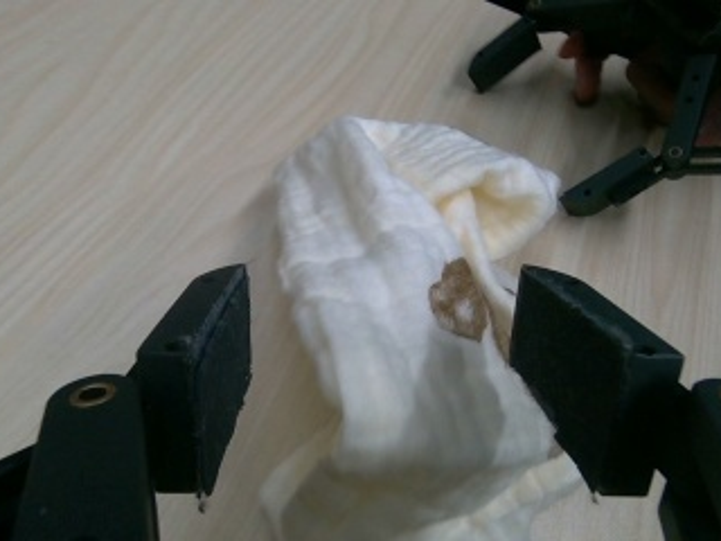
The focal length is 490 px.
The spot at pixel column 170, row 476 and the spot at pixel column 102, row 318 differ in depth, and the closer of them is the spot at pixel column 170, row 476.
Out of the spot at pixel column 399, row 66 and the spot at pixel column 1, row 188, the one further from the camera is the spot at pixel column 399, row 66.
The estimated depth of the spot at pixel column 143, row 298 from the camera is 17.7 cm.
